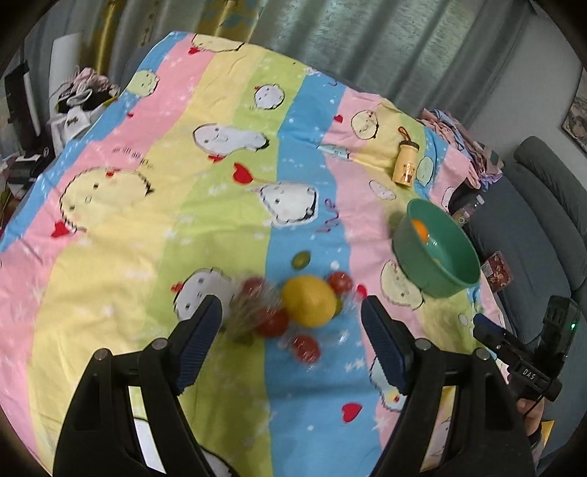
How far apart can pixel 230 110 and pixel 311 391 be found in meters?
0.585

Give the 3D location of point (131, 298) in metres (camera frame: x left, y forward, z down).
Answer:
(0.165, 0.179, 0.059)

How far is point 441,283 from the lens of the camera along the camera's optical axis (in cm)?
30.1

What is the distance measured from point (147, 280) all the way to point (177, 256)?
46mm

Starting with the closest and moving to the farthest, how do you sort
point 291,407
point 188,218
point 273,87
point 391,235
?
point 291,407 → point 188,218 → point 391,235 → point 273,87

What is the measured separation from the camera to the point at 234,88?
45.7 cm

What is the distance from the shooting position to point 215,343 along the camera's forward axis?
0.183 metres

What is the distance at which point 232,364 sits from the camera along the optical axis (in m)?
0.177

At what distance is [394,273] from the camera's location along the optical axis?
0.338m

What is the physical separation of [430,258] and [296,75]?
538 millimetres

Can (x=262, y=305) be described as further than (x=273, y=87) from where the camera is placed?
No

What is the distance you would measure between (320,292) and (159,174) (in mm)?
293

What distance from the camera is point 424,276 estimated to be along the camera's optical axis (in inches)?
12.67

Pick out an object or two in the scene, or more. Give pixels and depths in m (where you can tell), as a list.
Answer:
- yellow bottle (405, 163): 0.581 m
- small green fruit (301, 259): 0.282 m
- orange (419, 229)
- green bowl (422, 268): 0.319 m
- grey sofa (542, 219)
- big yellow fruit (310, 300): 0.210 m

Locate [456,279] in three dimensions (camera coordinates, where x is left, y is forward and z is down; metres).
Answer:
(-0.251, 0.279, 0.062)

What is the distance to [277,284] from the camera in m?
0.260

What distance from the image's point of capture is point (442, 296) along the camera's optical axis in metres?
0.325

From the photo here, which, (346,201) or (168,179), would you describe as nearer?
(168,179)
